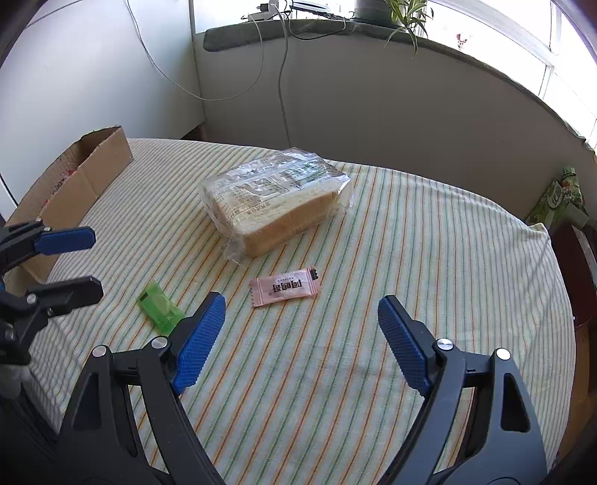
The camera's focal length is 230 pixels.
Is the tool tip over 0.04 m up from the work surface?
no
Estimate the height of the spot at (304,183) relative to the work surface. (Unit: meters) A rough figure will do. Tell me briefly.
It's 0.04 m up.
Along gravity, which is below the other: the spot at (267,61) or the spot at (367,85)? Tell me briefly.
It's the spot at (367,85).
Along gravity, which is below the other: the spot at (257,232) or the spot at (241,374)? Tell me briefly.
The spot at (241,374) is lower.
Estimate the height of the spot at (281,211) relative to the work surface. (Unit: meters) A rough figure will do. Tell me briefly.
It's 0.03 m up.
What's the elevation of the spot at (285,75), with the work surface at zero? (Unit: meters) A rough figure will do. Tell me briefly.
It's 0.02 m up.
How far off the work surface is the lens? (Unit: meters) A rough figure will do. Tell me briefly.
It's 0.15 m up.
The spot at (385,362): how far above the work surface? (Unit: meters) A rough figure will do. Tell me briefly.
It's 0.00 m up.
